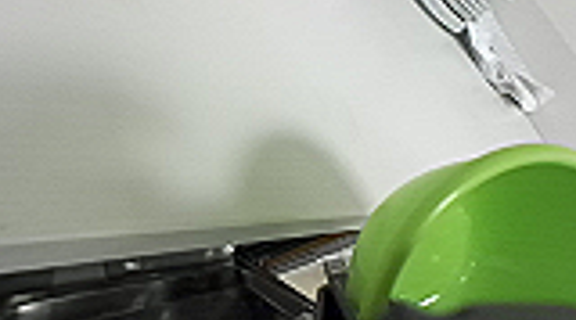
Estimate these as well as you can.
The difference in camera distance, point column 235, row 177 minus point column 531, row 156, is 0.05 m.
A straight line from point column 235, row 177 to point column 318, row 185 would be 0.06 m long.
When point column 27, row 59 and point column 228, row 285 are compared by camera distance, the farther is point column 228, row 285.
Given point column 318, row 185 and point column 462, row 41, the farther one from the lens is point column 462, row 41.
